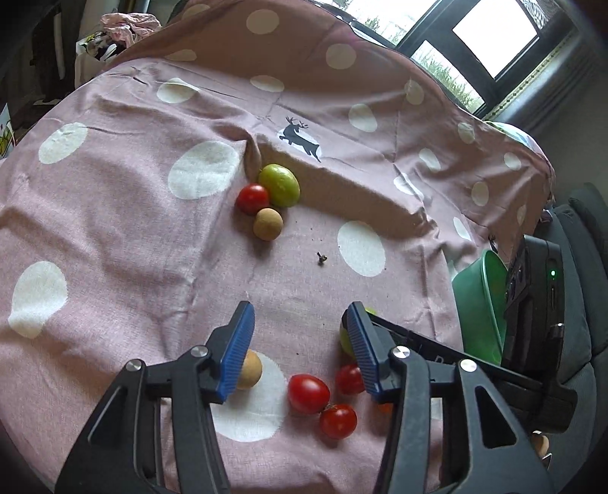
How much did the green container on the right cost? Can't tell from the photo.
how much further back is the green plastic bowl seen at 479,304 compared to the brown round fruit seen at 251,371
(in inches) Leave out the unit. 3.0
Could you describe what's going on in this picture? A black gripper with blue-padded fingers reaches over a surface covered by a pink cloth with pale spots. Small red, green and tan round items that look like fruit are scattered on it, and a green container stands to the right. Windows and dark seating are visible in the background.
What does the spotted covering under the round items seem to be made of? It seems to be made of woven fabric.
